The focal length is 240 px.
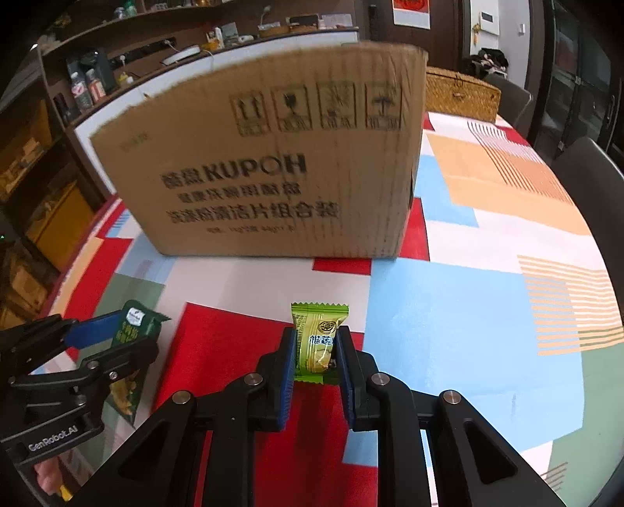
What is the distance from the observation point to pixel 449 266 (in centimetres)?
17.8

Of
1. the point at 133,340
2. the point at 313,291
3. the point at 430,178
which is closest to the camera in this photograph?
the point at 133,340

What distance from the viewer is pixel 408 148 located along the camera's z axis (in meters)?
0.104

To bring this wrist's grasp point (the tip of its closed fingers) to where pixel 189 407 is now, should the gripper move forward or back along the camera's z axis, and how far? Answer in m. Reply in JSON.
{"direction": "back", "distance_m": 0.070}

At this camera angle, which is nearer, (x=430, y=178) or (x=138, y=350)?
(x=138, y=350)

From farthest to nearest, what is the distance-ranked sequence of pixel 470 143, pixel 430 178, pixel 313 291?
pixel 470 143 → pixel 430 178 → pixel 313 291

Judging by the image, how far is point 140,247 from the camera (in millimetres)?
243

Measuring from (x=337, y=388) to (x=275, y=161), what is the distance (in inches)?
5.52

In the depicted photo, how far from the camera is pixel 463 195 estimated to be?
0.742 ft

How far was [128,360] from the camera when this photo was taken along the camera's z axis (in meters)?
0.098

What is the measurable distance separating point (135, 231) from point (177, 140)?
0.231 m

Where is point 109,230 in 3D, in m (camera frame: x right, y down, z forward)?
(-0.335, -0.062, 0.282)

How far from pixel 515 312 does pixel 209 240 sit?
0.264 metres

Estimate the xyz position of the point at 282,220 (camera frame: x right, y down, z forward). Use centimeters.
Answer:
(-2.3, -3.3, 16.1)

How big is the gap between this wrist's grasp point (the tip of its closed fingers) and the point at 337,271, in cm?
7.1

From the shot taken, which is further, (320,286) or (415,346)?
(320,286)

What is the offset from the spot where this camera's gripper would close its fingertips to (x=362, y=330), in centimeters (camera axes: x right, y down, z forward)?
(3.1, 0.6, 3.0)

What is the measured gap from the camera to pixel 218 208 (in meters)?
0.156

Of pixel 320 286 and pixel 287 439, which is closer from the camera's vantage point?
pixel 287 439

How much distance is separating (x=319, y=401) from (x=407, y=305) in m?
0.091

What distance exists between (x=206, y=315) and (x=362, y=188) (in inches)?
5.96

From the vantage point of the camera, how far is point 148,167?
12.5 cm

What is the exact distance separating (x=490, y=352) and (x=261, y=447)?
170mm

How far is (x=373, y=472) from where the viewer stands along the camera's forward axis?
0.103m

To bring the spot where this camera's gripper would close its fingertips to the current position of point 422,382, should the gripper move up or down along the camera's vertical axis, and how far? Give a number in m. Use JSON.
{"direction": "down", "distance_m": 0.037}

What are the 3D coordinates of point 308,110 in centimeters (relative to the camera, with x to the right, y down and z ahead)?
(-0.3, -7.4, 9.5)

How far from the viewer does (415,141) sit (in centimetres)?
10.1
